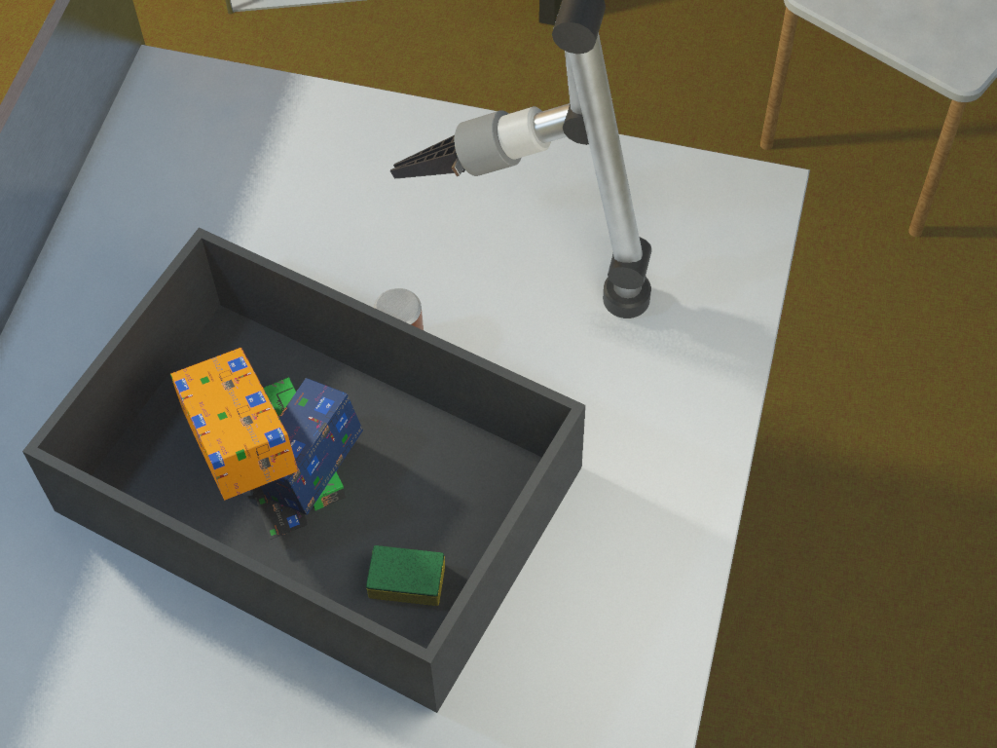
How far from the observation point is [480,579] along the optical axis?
201.4 centimetres

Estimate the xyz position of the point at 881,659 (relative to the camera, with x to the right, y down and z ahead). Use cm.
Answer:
(69.9, 52.1, 303.2)

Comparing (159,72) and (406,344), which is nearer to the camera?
(406,344)

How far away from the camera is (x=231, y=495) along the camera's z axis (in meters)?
2.115

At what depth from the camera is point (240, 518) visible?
2248mm

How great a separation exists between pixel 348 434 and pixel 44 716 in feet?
1.738

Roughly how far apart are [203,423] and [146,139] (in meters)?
0.655

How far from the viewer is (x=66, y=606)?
2188 millimetres

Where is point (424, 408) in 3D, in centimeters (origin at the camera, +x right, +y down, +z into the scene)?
(-10.3, 4.9, 233.3)

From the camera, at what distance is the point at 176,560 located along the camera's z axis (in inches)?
84.74

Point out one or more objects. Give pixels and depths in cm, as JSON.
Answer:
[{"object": "sponge", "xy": [405, 576], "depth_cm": 216.0}]

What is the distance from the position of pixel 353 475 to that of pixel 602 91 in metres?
0.634

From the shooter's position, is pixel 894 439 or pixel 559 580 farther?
pixel 894 439

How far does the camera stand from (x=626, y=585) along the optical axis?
2192mm

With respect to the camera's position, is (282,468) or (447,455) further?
(447,455)

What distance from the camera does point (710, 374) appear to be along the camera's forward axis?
2359 millimetres

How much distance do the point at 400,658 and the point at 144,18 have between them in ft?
7.628

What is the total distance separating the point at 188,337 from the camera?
2.377 metres
